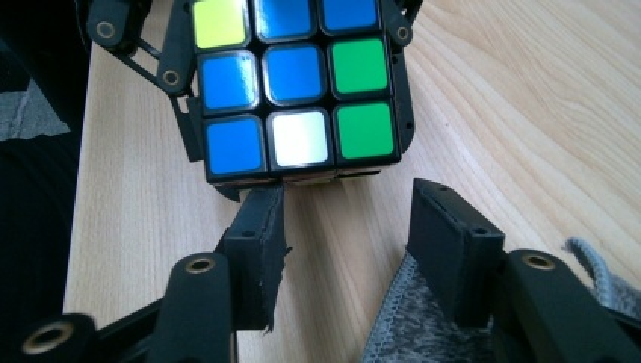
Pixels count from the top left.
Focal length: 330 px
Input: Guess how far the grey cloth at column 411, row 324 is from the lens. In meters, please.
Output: 0.124 m
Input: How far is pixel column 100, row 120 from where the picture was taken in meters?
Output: 0.183 m
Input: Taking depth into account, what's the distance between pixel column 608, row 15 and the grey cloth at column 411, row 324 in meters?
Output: 0.277 m
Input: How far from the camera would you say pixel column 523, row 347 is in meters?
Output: 0.061 m
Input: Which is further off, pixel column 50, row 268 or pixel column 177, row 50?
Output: pixel column 50, row 268
